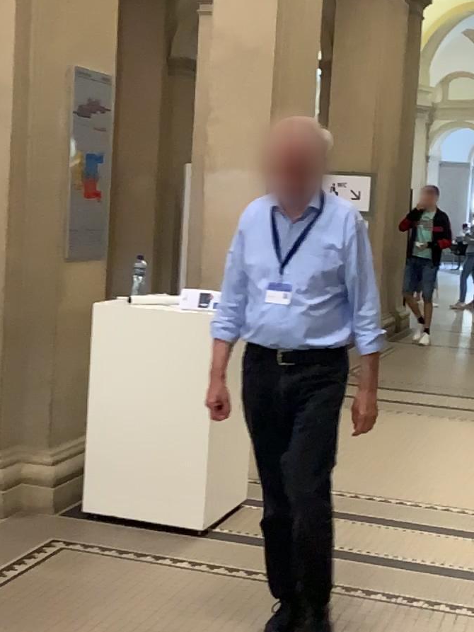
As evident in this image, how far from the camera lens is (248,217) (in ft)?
12.9

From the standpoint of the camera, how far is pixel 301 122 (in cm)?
370

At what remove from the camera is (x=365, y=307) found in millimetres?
3887

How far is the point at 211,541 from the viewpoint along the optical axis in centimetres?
493

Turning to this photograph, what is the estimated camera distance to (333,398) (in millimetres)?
3791
